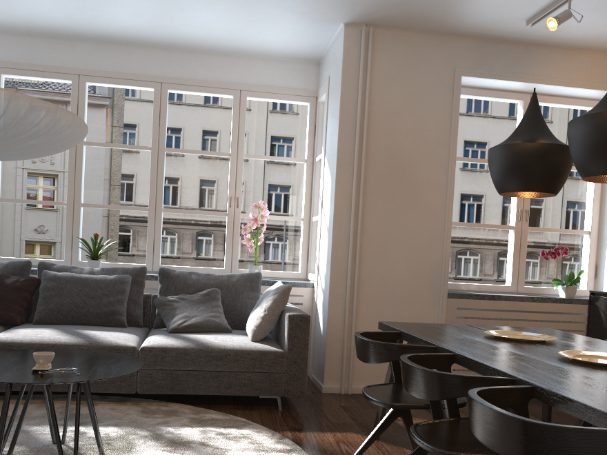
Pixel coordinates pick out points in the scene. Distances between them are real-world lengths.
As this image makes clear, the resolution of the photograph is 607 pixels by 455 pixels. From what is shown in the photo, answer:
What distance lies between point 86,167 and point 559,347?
60286 mm

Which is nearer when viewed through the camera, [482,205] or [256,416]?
[256,416]

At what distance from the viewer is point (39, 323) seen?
4.31 metres

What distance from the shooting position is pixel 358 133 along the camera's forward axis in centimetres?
466

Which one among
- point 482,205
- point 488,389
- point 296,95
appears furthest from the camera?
point 482,205

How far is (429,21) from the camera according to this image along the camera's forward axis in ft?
15.1

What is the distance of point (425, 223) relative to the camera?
15.6 feet

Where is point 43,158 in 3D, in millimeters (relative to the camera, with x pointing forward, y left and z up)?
(58518, 24901, 6603)

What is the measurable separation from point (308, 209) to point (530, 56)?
218 cm

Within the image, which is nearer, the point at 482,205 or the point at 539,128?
the point at 539,128

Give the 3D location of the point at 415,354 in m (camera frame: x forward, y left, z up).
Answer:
(2.42, -0.45, -0.51)

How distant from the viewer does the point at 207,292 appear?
4.64 metres

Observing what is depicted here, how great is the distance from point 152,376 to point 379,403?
1.70 m

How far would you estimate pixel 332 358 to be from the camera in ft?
15.1

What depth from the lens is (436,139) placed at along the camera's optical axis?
15.8 ft

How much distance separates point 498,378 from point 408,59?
3.30m

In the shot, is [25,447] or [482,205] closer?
[25,447]

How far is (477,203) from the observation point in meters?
51.2

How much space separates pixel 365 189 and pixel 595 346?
7.10 feet

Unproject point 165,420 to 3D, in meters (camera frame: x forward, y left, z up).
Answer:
(3.53, 0.82, -1.15)

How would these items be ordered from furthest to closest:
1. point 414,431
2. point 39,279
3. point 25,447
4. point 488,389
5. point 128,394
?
point 39,279 > point 128,394 > point 25,447 > point 414,431 > point 488,389

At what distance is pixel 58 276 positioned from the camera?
4.49 meters

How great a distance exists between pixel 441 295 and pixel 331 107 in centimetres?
173
